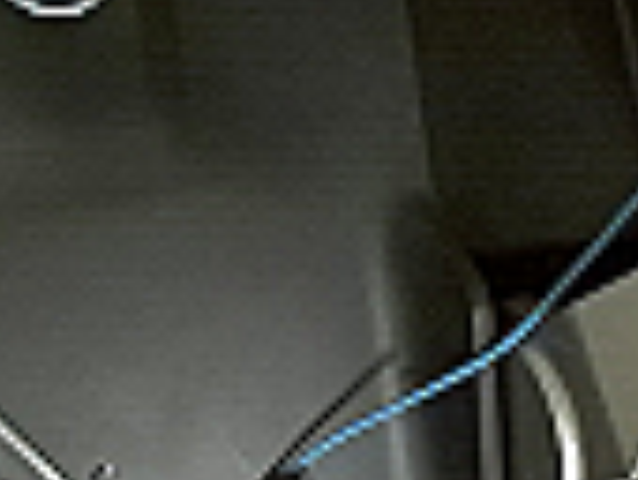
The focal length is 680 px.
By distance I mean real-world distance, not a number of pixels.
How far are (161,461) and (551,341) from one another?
188 millimetres

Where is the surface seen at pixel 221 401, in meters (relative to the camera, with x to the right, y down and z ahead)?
(-0.045, 0.077, 0.338)

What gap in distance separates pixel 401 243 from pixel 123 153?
14.1 centimetres

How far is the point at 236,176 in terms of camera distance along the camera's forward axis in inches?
13.43

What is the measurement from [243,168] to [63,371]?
0.400ft

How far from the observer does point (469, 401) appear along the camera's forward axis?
329 millimetres

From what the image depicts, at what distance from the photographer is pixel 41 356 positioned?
0.325 meters

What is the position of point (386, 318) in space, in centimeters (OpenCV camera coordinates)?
(3.5, 4.0, 34.9)

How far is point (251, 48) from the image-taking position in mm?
342

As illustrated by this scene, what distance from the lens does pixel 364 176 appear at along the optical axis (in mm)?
352

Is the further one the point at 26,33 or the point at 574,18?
the point at 574,18

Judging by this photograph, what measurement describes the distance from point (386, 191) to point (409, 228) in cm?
2.3

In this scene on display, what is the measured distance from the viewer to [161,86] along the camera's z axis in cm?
33.3

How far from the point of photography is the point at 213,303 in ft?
1.112

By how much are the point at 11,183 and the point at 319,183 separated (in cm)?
13.7

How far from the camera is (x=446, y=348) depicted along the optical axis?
0.338m

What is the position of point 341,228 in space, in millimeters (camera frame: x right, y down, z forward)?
(12, -6, 349)

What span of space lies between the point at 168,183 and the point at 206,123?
34 mm

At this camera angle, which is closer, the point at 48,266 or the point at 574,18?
the point at 48,266

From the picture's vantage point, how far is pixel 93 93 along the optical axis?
0.326 m
